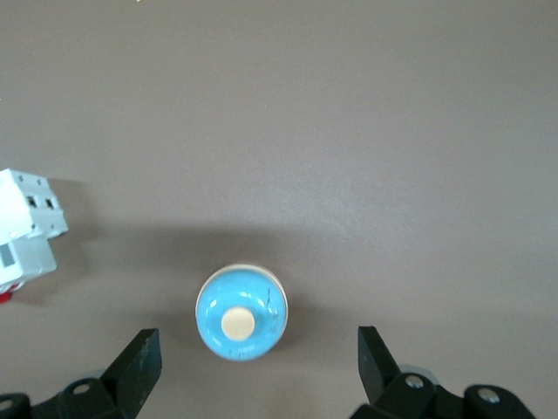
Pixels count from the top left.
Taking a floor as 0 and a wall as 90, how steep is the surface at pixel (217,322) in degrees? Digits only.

19

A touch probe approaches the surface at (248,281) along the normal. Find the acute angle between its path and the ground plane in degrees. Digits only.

45

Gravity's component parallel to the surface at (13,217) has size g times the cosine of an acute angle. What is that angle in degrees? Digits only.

83

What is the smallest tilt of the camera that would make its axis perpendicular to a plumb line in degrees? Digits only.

86

